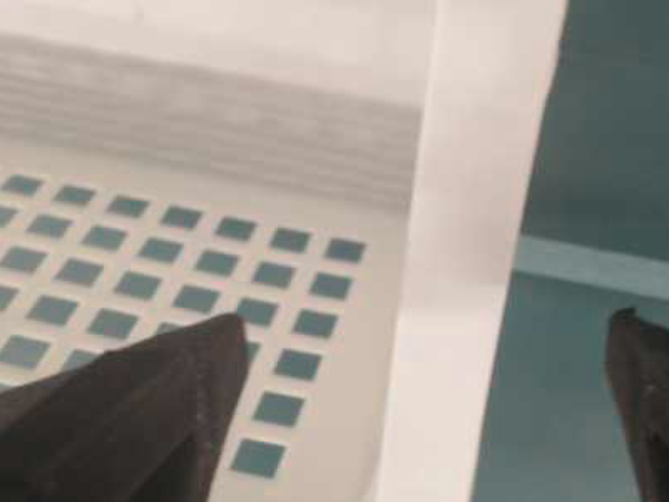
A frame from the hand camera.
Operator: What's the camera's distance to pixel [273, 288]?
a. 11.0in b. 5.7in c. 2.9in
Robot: a. 11.0in
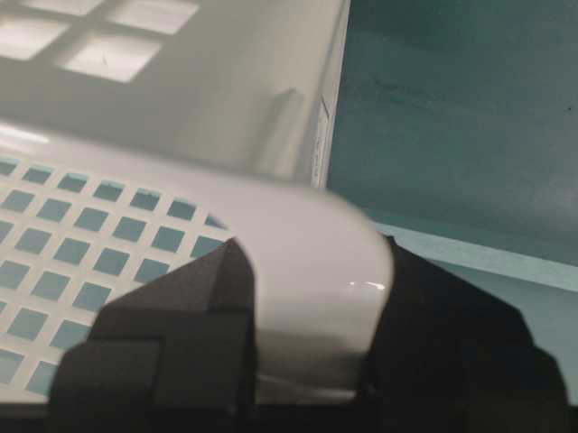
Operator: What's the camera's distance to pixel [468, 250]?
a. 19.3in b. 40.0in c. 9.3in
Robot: c. 9.3in
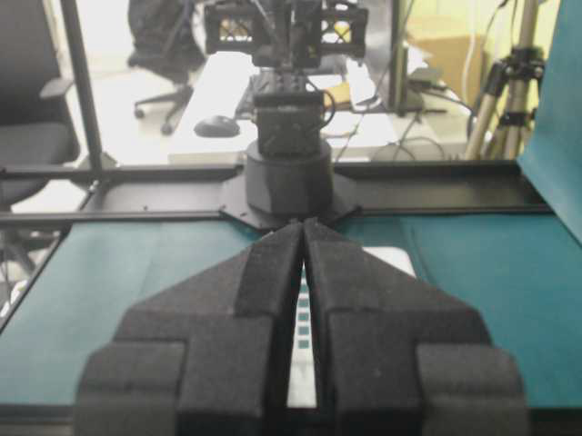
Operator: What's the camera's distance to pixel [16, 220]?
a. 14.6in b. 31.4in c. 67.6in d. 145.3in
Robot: b. 31.4in
